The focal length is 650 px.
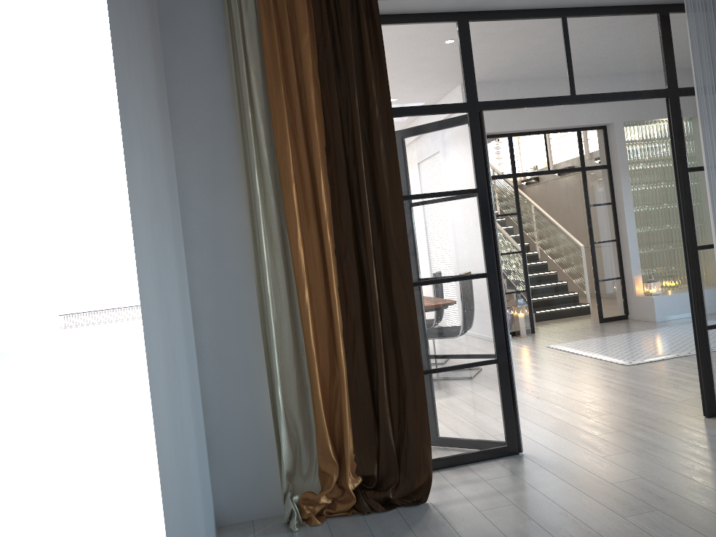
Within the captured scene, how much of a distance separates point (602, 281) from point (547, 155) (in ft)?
6.25

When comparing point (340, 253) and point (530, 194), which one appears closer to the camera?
point (340, 253)

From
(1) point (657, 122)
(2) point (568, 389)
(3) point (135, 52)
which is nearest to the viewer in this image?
(3) point (135, 52)

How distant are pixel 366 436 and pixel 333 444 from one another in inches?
6.9

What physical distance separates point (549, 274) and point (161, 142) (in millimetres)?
9041

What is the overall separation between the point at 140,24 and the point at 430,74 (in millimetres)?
1979

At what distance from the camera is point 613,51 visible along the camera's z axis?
4.07 meters

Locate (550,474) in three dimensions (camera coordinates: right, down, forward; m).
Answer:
(1.05, 1.12, 3.55)

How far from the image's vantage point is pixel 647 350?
6.50 m

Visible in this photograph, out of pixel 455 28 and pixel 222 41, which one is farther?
pixel 455 28

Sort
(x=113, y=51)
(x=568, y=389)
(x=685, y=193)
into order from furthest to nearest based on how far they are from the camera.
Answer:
(x=568, y=389)
(x=685, y=193)
(x=113, y=51)

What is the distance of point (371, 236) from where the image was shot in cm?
337

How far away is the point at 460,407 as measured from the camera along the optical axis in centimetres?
386

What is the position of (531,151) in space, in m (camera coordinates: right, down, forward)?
(2.35, -1.58, 8.67)

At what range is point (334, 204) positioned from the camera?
11.2ft

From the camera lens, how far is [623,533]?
277 cm

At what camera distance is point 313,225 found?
11.1 feet

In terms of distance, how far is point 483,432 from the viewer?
3.89 m

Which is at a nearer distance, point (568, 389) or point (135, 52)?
point (135, 52)

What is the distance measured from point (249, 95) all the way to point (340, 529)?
87.9 inches

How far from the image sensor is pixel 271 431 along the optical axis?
11.2 feet

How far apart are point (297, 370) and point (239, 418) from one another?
396 mm

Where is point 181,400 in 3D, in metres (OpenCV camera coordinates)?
(-0.61, 0.46, 2.25)
